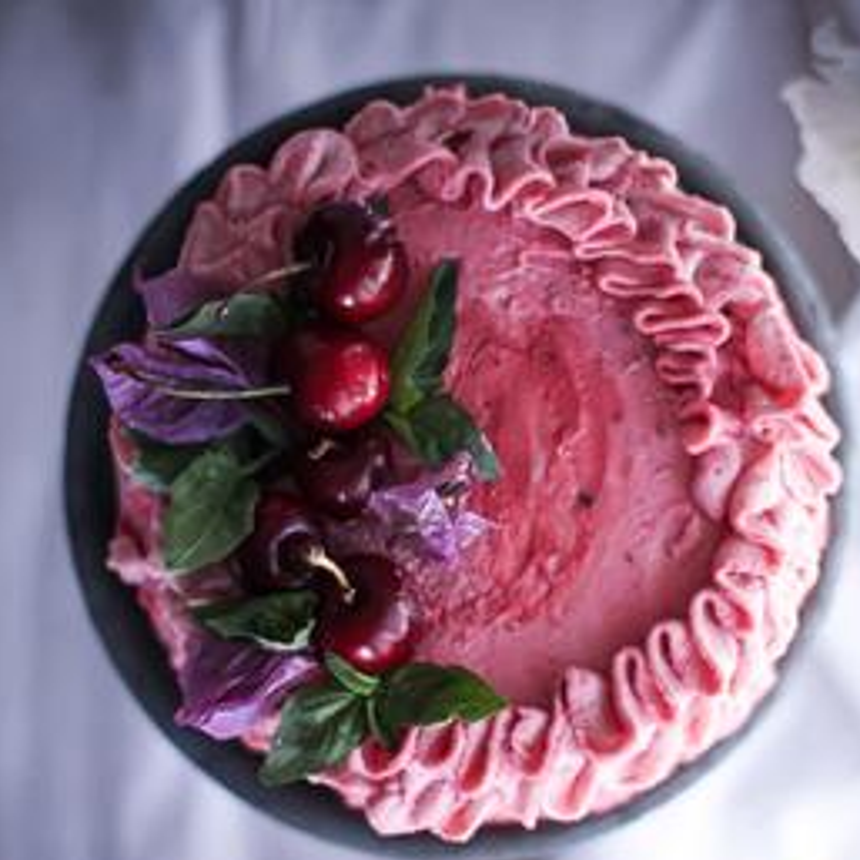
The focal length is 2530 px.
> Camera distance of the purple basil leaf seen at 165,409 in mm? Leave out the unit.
537
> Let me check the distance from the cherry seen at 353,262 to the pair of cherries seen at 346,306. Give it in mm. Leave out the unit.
10
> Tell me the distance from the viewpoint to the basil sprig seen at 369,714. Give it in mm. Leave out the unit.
534
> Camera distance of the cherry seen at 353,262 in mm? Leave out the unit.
539
